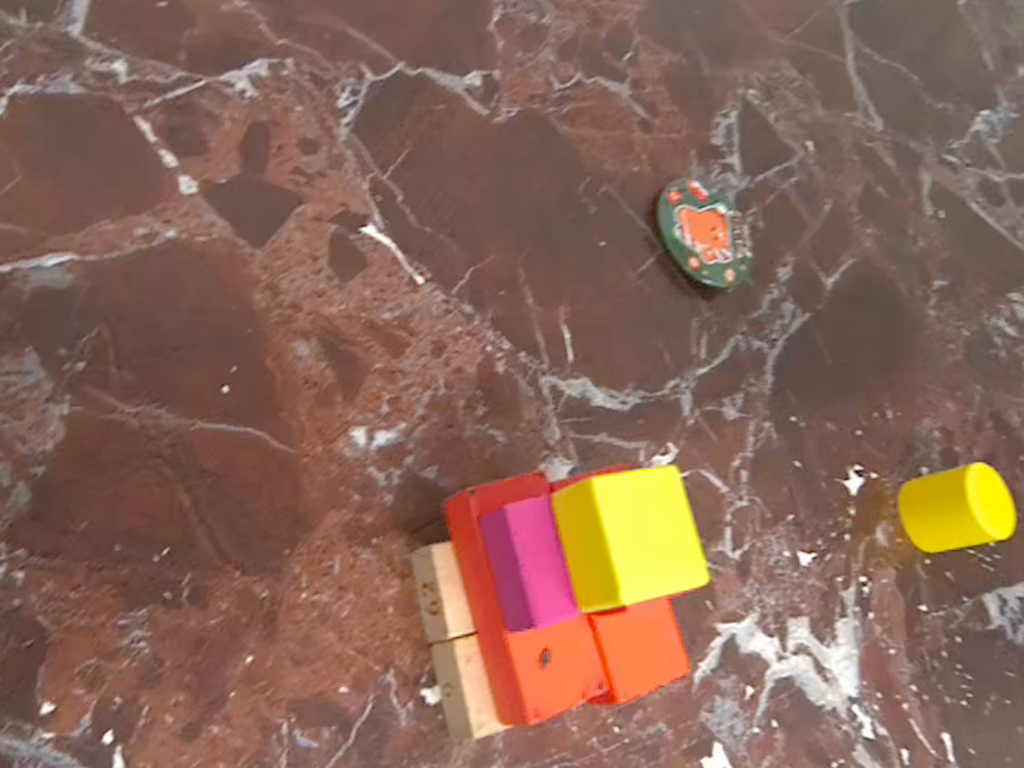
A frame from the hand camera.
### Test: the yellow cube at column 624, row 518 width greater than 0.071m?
No.

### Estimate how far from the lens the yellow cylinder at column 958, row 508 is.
Approx. 33.5cm.

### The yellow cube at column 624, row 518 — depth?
Approx. 20.5cm.

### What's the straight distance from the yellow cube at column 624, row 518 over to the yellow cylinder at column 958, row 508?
Approx. 21.5cm.

